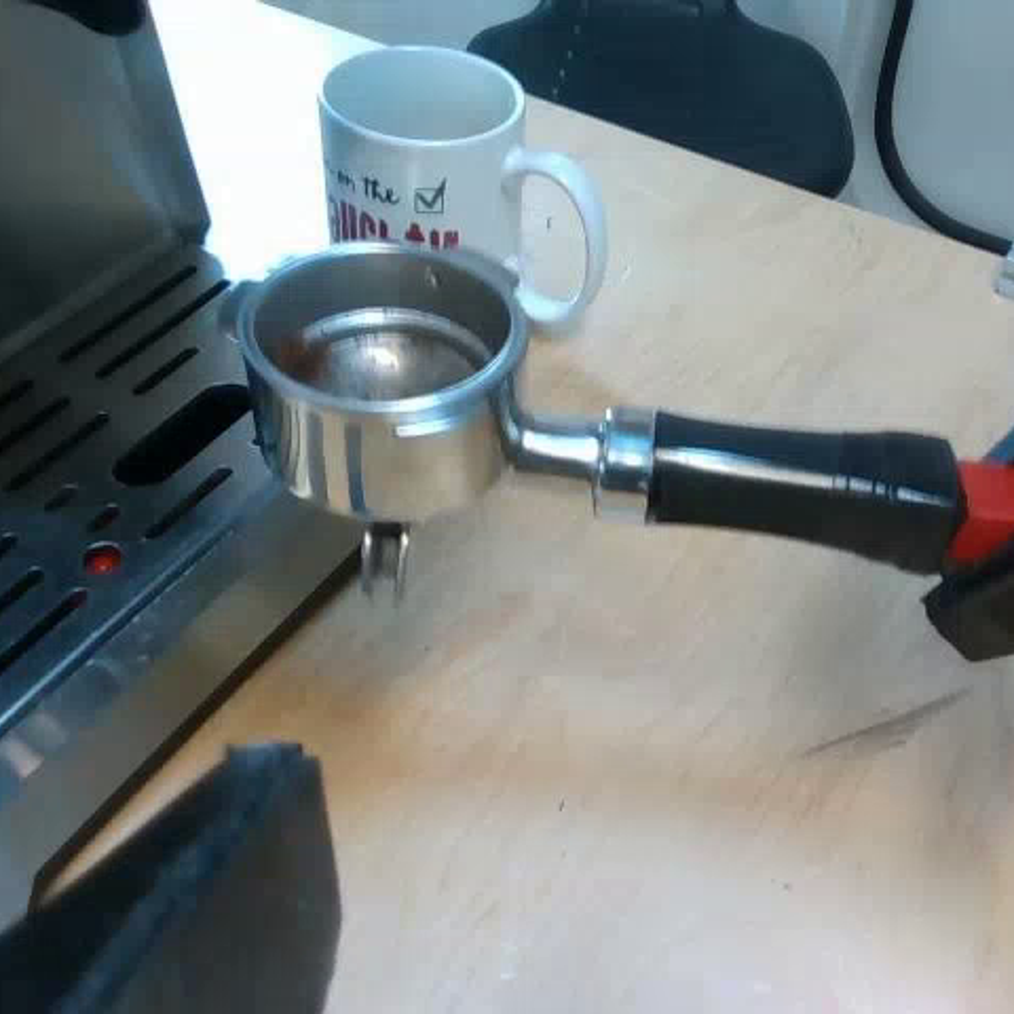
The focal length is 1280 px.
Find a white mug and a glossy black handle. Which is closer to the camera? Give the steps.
White mug: at (427, 157), depth ~ 48.2 cm
Glossy black handle: at (873, 495), depth ~ 28.6 cm
Compare the depths: 28.6 < 48.2
Answer: glossy black handle
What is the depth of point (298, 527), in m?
0.396
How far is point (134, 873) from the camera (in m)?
0.091
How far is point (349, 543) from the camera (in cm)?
42.0
